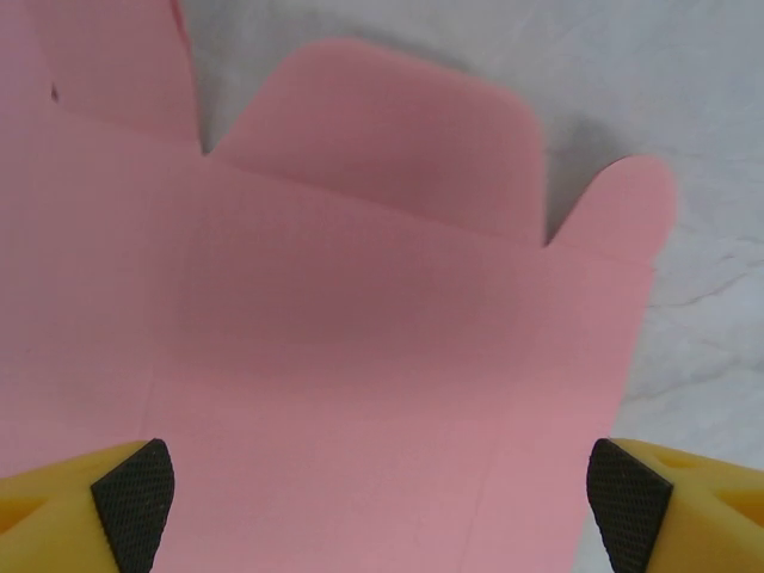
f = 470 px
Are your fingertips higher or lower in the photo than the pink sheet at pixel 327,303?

lower

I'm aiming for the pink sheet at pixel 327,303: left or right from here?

left

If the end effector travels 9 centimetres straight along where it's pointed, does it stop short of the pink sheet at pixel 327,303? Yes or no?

no

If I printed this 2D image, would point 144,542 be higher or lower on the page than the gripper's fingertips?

lower

